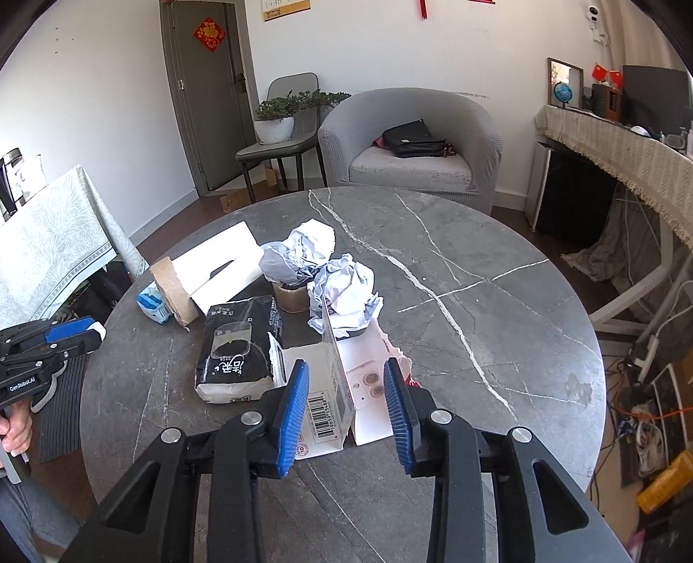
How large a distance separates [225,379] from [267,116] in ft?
4.517

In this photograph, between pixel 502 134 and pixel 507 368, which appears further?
pixel 502 134

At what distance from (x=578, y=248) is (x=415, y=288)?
4.958ft

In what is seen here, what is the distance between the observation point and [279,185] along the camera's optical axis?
181.4 cm

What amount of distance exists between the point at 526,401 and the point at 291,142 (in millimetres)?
1451

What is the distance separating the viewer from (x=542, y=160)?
1.040 meters

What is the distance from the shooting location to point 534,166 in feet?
3.810

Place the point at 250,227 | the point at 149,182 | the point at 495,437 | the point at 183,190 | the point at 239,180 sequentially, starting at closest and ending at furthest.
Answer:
the point at 495,437 < the point at 250,227 < the point at 149,182 < the point at 183,190 < the point at 239,180

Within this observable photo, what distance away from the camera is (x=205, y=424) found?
13.9cm

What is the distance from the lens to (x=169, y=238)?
161.7cm

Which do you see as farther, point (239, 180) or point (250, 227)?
point (239, 180)

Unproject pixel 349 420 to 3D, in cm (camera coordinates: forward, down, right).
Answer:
(10.8, 6.0, 0.1)

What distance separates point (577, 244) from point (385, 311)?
1586 mm

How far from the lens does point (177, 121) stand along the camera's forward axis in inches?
67.51

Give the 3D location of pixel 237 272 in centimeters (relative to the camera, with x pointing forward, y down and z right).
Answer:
(21.4, -0.8, -8.9)

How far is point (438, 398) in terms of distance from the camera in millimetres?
144

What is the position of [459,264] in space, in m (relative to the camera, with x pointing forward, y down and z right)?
(0.238, -0.016, 0.103)

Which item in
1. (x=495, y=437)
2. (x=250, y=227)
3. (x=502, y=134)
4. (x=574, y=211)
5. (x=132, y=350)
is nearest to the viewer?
(x=495, y=437)

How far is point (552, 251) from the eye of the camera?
3.598 feet

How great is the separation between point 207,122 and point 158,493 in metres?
2.745

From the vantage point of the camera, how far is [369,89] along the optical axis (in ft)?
4.232

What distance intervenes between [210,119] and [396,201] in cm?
251.9

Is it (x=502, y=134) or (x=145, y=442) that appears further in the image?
(x=502, y=134)
